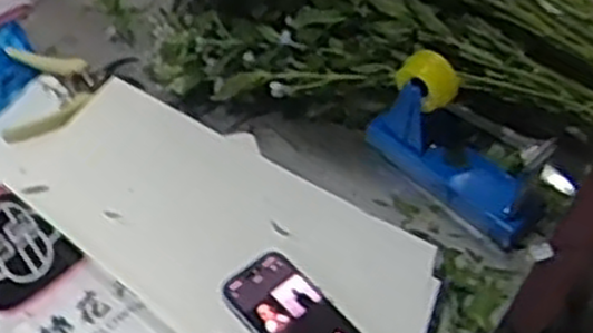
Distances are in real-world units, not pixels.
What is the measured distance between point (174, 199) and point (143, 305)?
4.66 inches

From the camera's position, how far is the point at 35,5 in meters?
1.07

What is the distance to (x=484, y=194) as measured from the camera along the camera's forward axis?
864 millimetres

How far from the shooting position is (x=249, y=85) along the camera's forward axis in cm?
91.7

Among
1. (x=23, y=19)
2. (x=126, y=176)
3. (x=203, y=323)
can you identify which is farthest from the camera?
(x=23, y=19)

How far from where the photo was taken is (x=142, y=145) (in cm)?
92.1

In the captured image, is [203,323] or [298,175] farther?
[298,175]

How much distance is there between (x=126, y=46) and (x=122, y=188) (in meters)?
0.19

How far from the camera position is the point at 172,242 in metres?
0.86

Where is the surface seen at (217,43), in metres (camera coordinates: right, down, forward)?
(-0.081, -0.127, 0.915)

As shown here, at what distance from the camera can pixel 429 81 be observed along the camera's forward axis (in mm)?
816

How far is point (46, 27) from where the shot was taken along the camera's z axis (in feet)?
3.48

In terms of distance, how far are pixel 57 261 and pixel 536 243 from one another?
455 millimetres

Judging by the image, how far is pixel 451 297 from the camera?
32.51 inches

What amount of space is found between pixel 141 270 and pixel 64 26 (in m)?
0.37

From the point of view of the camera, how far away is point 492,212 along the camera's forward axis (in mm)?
853

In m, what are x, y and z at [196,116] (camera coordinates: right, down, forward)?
(-0.108, -0.054, 0.960)

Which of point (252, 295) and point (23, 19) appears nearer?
point (252, 295)

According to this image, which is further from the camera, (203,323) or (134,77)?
(134,77)

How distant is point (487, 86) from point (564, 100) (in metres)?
0.07

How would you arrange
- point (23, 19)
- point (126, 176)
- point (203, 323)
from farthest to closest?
1. point (23, 19)
2. point (126, 176)
3. point (203, 323)

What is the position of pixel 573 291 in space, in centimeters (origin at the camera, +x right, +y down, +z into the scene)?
(42.2, 19.0, 135.6)

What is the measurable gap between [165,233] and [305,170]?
155 millimetres
